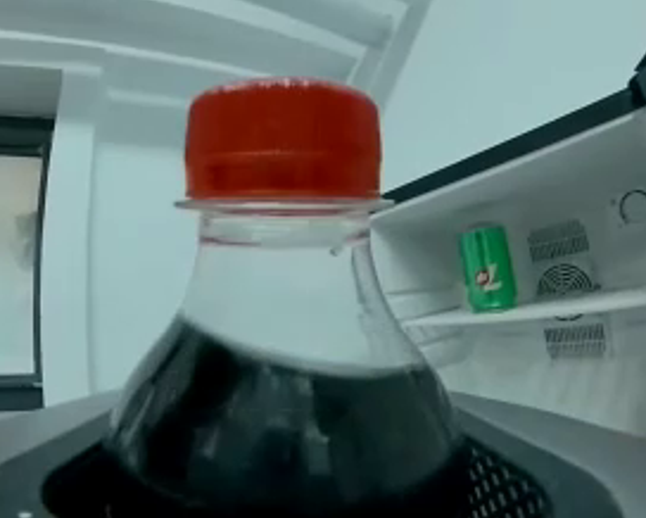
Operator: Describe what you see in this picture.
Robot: A clear bottle of dark liquid with a red cap is close to the camera, with a green can on a white shelf behind it to the right.
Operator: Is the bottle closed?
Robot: Yes, the bottle is closed.
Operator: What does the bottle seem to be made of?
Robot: Clear plastic
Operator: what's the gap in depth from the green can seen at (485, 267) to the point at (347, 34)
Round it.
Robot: The point at (347, 34) sits 0.68 metres further back.
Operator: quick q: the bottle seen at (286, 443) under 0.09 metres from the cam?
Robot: Yes
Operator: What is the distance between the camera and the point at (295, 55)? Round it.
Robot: Close to 1.21 metres.
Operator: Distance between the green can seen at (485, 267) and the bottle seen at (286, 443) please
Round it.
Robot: It comes to 0.44 metres.
